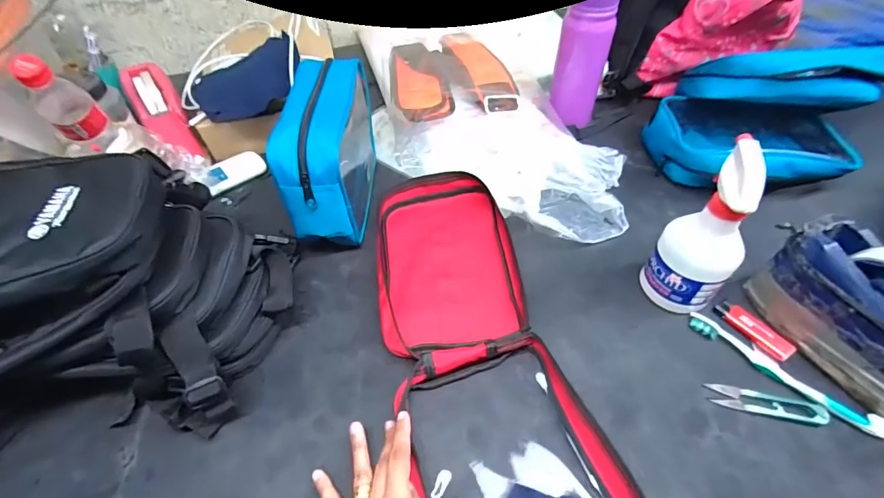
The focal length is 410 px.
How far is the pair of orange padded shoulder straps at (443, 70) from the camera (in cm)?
68.4
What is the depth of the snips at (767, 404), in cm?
40.5
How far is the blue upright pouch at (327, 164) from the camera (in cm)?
56.1
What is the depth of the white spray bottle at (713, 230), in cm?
42.7
